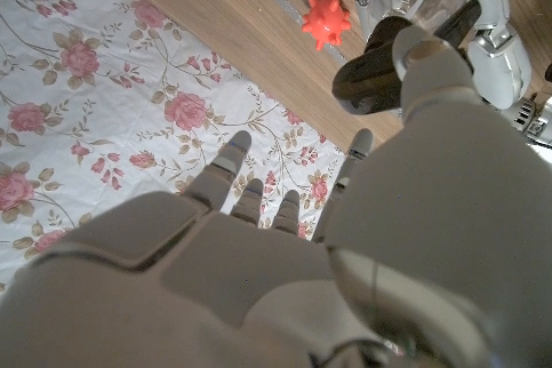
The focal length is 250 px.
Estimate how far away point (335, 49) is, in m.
0.43
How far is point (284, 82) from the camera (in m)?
0.58
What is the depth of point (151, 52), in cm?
53.2
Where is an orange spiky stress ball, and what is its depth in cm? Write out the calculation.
Position in the image: (327, 18)
Opposite edges: (302, 25), (348, 14)
Size in pixels = √((348 − 302)² + (25 − 14)²) = 47 px
Physical size ≈ 6.5 cm
Distance = focal length × physical size / size in pixels = 250 × 6.5 / 47 = 34.6 cm
